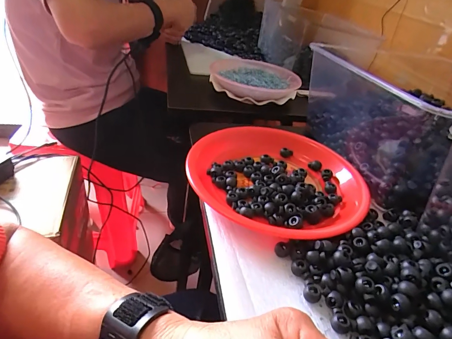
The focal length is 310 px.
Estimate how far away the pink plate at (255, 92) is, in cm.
66.5
